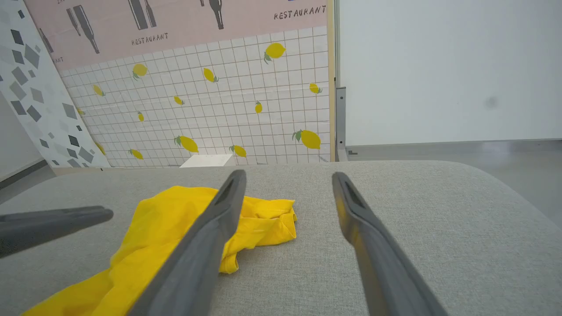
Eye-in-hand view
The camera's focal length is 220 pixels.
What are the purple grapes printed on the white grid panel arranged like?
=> They're lemons, not grapes, and they're scattered.
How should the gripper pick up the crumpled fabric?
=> Pinch a raised fold between the fingers and lift it slowly so it doesn't slip or snag.
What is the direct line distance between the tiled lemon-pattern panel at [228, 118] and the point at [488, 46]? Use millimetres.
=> 1097 mm
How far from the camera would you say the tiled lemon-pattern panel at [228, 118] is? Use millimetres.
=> 956 mm
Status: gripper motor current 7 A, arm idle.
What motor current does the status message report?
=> 7 A
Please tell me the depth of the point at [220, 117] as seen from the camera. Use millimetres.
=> 962 mm
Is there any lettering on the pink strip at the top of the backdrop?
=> Yes, there is.
